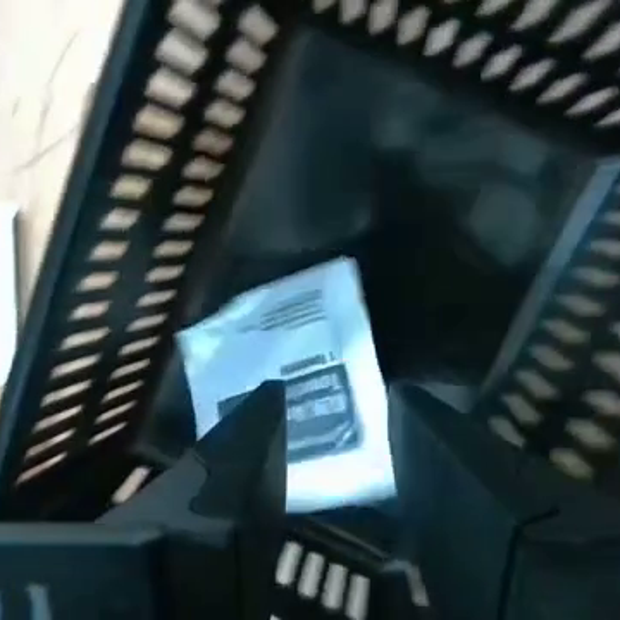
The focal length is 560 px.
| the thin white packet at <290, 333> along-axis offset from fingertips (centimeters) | 4.5 |
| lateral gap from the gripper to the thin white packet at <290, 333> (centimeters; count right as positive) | -1.1 |
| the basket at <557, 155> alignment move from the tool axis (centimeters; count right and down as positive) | +5.5, -4.6 |
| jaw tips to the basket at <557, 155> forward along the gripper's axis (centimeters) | 4.6 |
